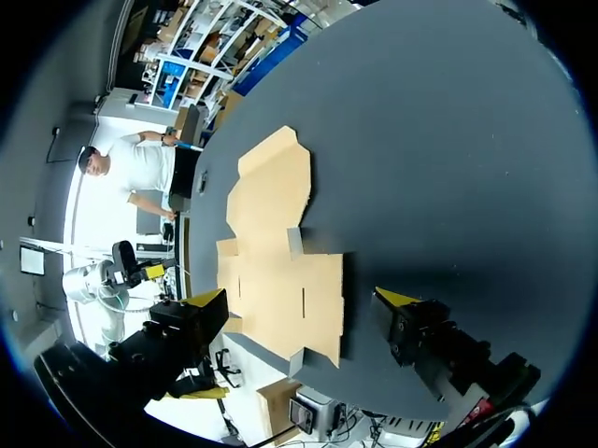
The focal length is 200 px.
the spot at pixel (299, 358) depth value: 240 mm
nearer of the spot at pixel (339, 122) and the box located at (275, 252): The spot at pixel (339, 122)
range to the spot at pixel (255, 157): 383 mm
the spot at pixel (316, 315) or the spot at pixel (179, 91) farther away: The spot at pixel (179, 91)
